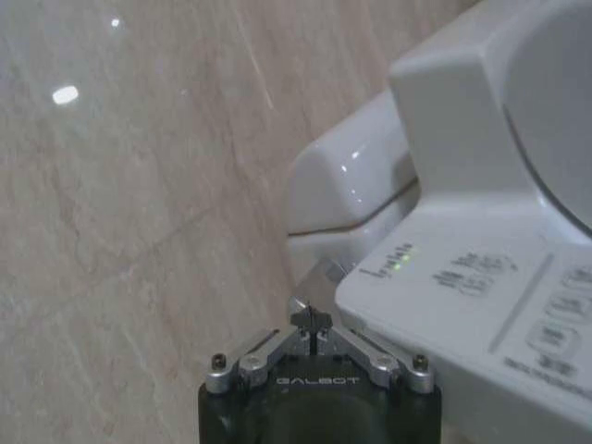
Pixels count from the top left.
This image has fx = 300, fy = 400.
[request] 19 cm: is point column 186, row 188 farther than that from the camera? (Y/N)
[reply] Y
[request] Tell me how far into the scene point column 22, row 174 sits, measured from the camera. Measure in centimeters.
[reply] 26.2 cm
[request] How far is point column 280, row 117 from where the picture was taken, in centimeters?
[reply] 38.0 cm
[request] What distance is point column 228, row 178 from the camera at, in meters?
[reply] 0.342 m
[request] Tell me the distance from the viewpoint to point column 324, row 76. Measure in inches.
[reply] 16.1 in
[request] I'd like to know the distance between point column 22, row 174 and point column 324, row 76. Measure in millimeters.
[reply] 337 mm
